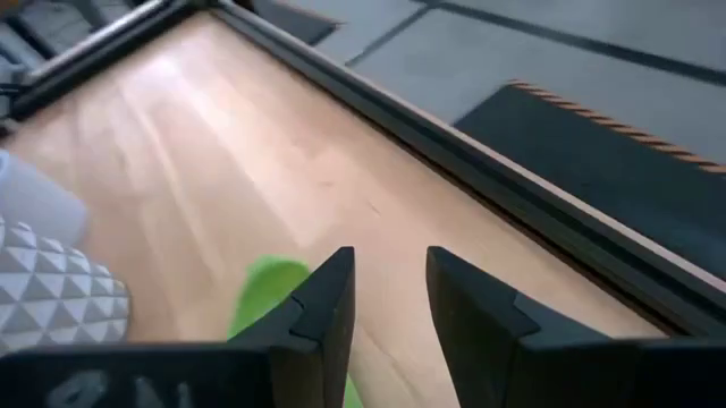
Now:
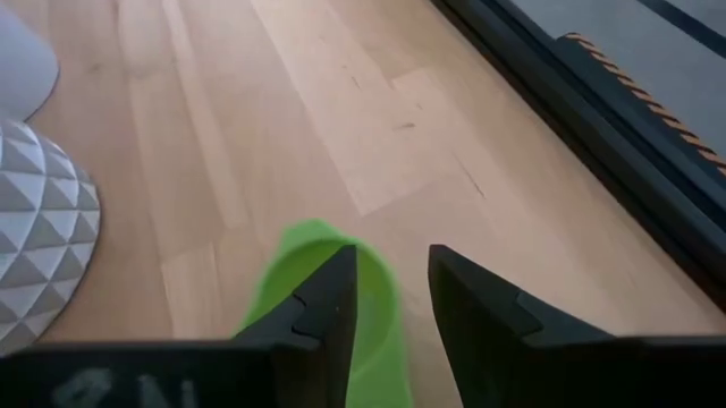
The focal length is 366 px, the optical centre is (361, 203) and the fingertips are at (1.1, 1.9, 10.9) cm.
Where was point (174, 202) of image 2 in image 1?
[178, 276]
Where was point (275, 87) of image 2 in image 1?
[237, 185]
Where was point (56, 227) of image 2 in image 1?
[101, 308]
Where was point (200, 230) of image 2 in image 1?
[198, 288]
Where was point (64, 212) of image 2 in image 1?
[105, 298]
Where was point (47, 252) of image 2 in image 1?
[96, 325]
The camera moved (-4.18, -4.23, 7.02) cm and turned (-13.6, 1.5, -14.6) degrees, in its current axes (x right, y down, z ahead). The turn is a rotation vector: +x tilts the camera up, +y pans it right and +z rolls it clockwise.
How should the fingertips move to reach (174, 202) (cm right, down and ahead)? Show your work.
Match in image 1: (178, 276)
Lens distortion: small
With the camera's turn undone = (178, 276) rotated by (13.6, -1.5, 14.6) degrees = (165, 140)
Disparity in y = 140 - 202 = -62 px
Pixels from centre = 140 - 203 = -63 px
Depth = (focal length * move down - pixels from centre * move ahead) / disparity = (366 * (-4.23) - (-63) * 7.02) / (-62) = (-1548.18 - (-442.26)) / (-62) = -1105.92 / (-62) = 17.8 cm
Right of the camera = (x - centre x) * depth / focal length = (174 - 361) * 17.8 / 366 = -9.1 cm
Down from the camera = (y - centre y) * depth / focal length = (202 - 203) * 17.8 / 366 = 0.0 cm
From the fingertips = (right, down, depth) - fingertips = (-9.1, 0.0, 17.8) - (1.1, 1.9, 10.9) = (-10.2, -1.9, 6.9) cm
Between the fingers? no
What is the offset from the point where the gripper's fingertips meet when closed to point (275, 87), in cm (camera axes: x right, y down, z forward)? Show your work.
Match in image 1: (237, 185)
Lens distortion: small
With the camera's turn undone = (237, 185) rotated by (13.6, -1.5, 14.6) degrees = (240, 61)
Disparity in x = 240 - 275 = -35 px
Pixels from centre = 240 - 361 = -121 px
Depth = (focal length * move right - pixels from centre * move ahead) / disparity = (366 * (-4.18) - (-121) * 7.02) / (-35) = (-1529.88 - (-849.42)) / (-35) = -680.46 / (-35) = 19.4 cm
Right of the camera = (x - centre x) * depth / focal length = (275 - 361) * 19.4 / 366 = -4.6 cm
Down from the camera = (y - centre y) * depth / focal length = (87 - 203) * 19.4 / 366 = -6.1 cm
From the fingertips = (right, down, depth) - fingertips = (-4.6, -6.1, 19.4) - (1.1, 1.9, 10.9) = (-5.7, -8.0, 8.5) cm
Between the fingers? no
